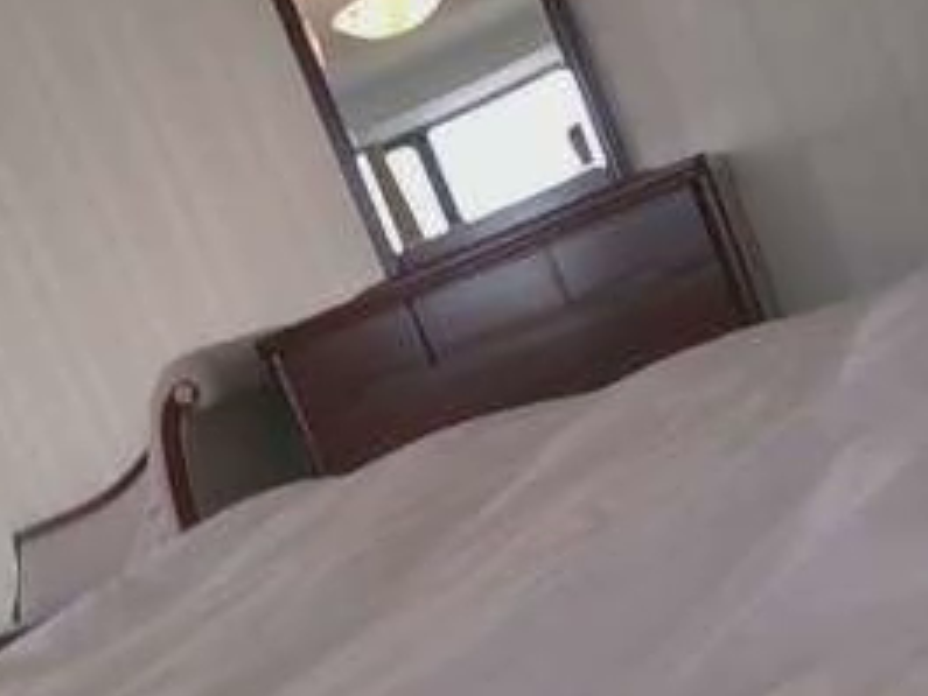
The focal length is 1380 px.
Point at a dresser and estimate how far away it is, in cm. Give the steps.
Location: (541, 313)
Edges: (294, 414), (744, 228)
Span in pixels = sqrt((744 - 294)^2 + (414 - 228)^2) = 487 px
Real span ≈ 116.6 cm
Depth = focal length * real span / span in pixels = 1380 * 116.6 / 487 = 330.4 cm
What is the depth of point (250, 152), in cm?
369.6
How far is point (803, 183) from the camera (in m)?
3.454
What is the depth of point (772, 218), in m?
3.488
